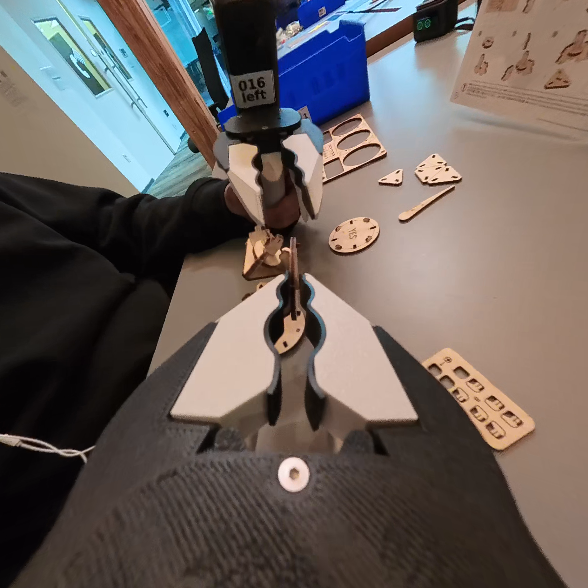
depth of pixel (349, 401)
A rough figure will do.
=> 7 cm
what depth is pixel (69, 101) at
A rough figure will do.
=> 311 cm
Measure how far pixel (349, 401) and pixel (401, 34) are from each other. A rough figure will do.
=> 94 cm
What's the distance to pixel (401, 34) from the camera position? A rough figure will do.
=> 66 cm
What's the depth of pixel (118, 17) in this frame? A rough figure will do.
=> 138 cm
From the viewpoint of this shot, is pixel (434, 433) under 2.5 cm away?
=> no
